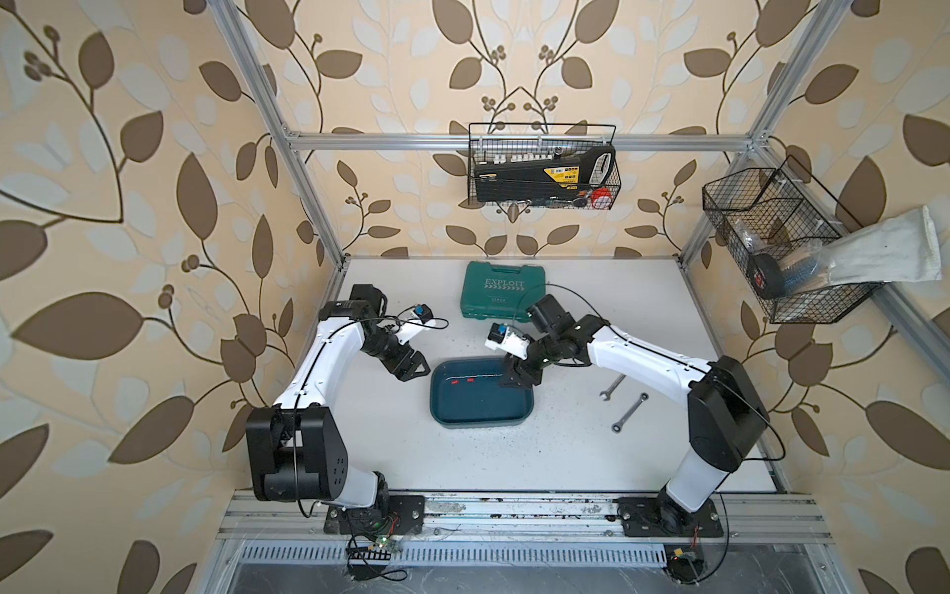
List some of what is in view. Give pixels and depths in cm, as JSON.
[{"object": "red white tape roll", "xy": [601, 197], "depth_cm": 87.5}]
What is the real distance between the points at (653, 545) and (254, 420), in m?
0.756
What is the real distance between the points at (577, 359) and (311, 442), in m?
0.434
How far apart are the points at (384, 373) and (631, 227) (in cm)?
86.2
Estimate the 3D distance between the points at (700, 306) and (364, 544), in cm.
112.0
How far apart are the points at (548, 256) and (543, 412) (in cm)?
55.6
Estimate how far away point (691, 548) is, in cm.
72.1
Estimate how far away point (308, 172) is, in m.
1.025
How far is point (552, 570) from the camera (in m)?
0.697
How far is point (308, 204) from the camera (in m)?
1.071
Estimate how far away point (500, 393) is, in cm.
91.9
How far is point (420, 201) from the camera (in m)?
1.095
